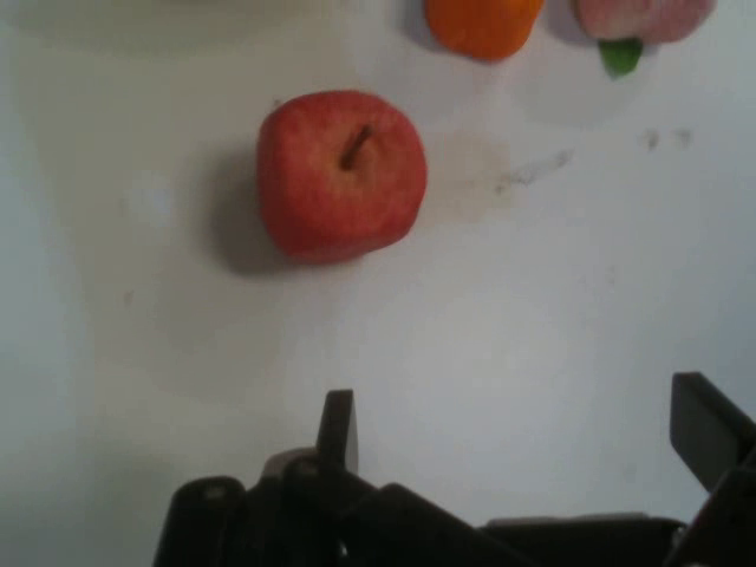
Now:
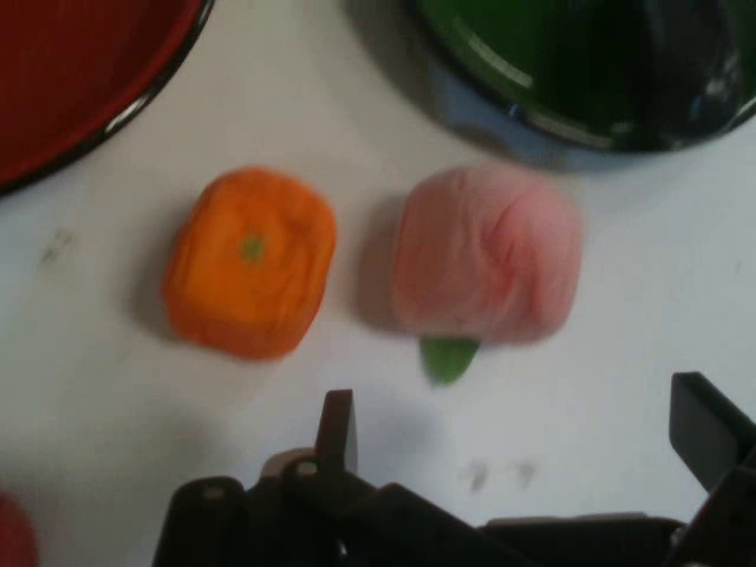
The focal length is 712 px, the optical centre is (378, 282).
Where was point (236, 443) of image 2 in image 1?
[480, 115]
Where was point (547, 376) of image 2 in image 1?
[686, 71]
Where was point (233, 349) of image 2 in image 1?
[481, 34]
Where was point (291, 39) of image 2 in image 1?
out of view
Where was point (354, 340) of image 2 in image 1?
[549, 45]
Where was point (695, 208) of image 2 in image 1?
out of view
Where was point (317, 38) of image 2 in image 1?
out of view
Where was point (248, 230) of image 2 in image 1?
out of view
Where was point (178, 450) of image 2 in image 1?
[443, 119]
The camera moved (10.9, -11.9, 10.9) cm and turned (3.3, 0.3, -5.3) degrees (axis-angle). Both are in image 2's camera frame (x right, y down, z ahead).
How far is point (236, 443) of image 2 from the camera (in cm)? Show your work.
Same point in image 1: (480, 115)
Lens distortion: small
Without the rotation = (480, 115) rotated by (-3.3, -0.3, 5.3) degrees = (488, 168)
Disparity in y = 168 - 443 = -275 px
Pixels from centre = 168 - 282 = -114 px
Depth = (focal length * move down - pixels from centre * move ahead) / disparity = (712 * (-11.9) - (-114) * 10.9) / (-275) = (-8472.8 - (-1242.6)) / (-275) = -7230.2 / (-275) = 26.3 cm
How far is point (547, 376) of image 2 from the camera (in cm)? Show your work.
Same point in image 1: (686, 71)
Lens distortion: small
Without the rotation = (686, 71) rotated by (-3.3, -0.3, 5.3) degrees = (693, 144)
Disparity in y = 144 - 376 = -232 px
Pixels from centre = 144 - 282 = -138 px
Depth = (focal length * move down - pixels from centre * move ahead) / disparity = (712 * (-11.9) - (-138) * 10.9) / (-232) = (-8472.8 - (-1504.2)) / (-232) = -6968.6 / (-232) = 30.0 cm
